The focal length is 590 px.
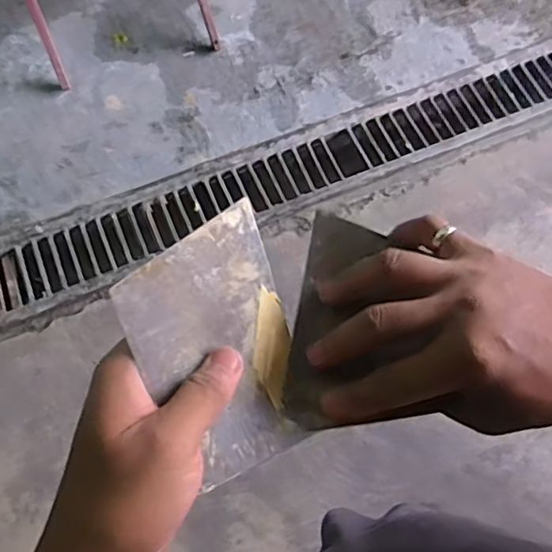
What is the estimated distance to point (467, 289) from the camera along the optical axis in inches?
11.86

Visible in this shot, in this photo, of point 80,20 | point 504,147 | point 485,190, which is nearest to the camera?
point 485,190

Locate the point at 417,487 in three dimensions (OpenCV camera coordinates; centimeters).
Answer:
(35.2, 52.5, 145.5)

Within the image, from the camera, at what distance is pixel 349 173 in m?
1.903

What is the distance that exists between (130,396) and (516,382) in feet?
0.614

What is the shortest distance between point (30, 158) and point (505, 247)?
57.49 inches

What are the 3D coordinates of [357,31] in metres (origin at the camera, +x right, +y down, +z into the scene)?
(0.287, -0.868, 2.079)

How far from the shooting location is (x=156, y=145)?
6.272ft

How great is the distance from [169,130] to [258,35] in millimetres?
515

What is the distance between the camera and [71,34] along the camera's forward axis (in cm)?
207.6

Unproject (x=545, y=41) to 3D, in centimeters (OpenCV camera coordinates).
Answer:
(94.5, -82.3, 205.9)

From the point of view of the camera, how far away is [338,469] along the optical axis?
4.816ft

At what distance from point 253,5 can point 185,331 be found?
2.153 meters

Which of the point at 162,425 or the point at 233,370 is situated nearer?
the point at 162,425

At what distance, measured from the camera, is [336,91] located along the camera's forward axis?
6.427 ft

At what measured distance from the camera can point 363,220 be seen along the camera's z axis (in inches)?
69.00

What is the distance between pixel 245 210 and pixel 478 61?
6.399ft

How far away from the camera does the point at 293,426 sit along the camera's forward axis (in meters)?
0.333

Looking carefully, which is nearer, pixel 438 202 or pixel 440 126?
pixel 438 202

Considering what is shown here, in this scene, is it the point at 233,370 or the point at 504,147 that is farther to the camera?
the point at 504,147

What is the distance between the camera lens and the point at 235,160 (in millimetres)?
1884

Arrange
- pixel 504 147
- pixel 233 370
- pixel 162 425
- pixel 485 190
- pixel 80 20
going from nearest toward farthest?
pixel 162 425 → pixel 233 370 → pixel 485 190 → pixel 504 147 → pixel 80 20

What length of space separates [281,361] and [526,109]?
1910mm
